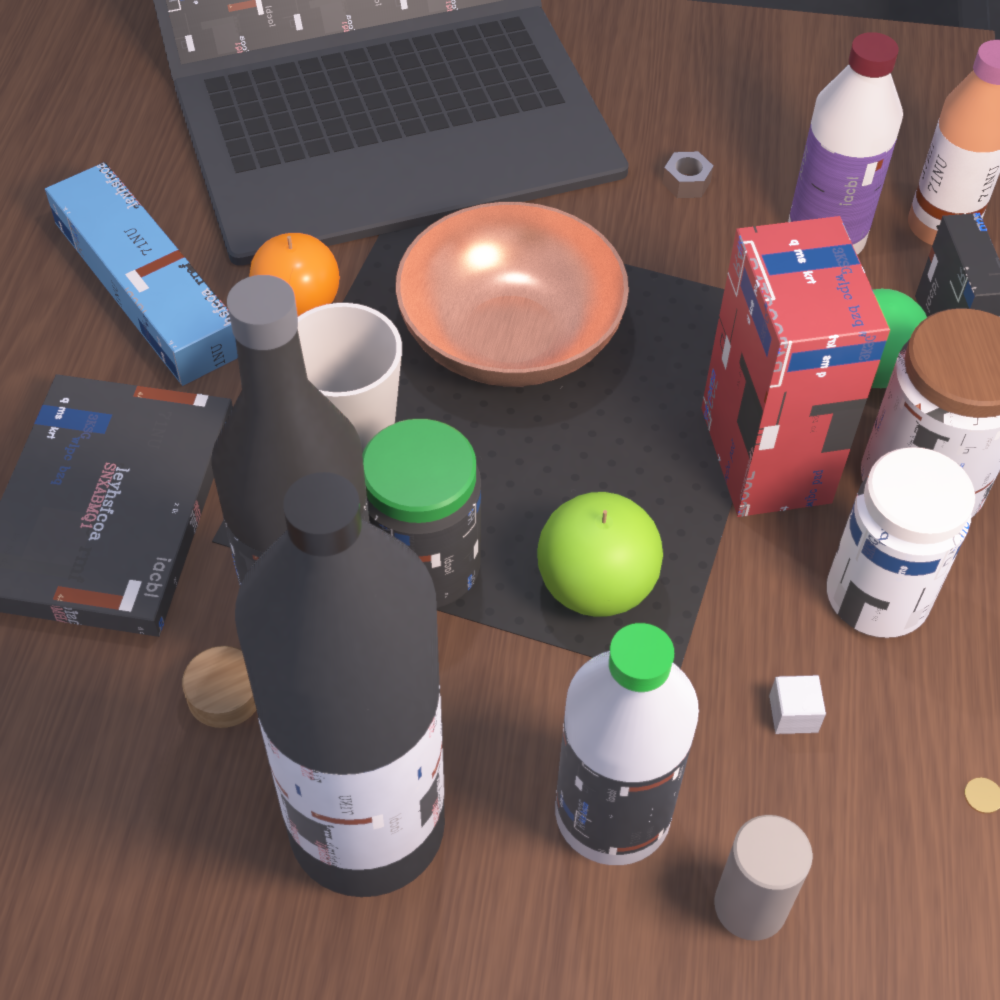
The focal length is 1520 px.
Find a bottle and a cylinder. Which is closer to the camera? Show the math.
Bottle: at (347, 691), depth ~ 63.8 cm
Cylinder: at (762, 877), depth ~ 75.7 cm
Depths: 63.8 < 75.7
Answer: bottle
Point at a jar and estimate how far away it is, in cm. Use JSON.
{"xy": [428, 499], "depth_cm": 84.8}
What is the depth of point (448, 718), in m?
0.892
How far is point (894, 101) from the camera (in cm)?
101.3
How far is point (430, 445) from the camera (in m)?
0.870
